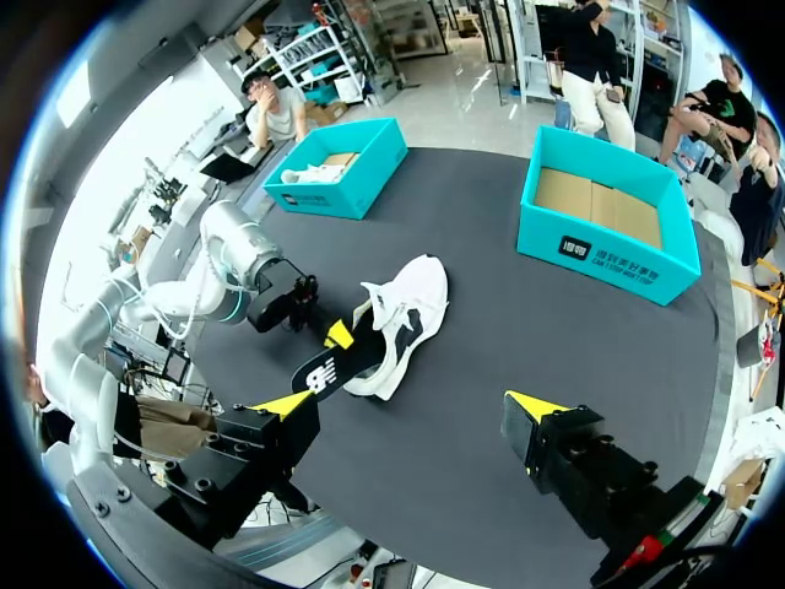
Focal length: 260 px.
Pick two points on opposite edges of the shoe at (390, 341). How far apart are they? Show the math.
Actual size ≈ 26.0 cm
Endpoints: (376, 395), (414, 260)
Size in the image = √((414 - 376)² + (395 - 260)²) = 140 px
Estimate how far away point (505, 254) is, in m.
0.49
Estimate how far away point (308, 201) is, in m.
0.66
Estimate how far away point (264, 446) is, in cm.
6.1
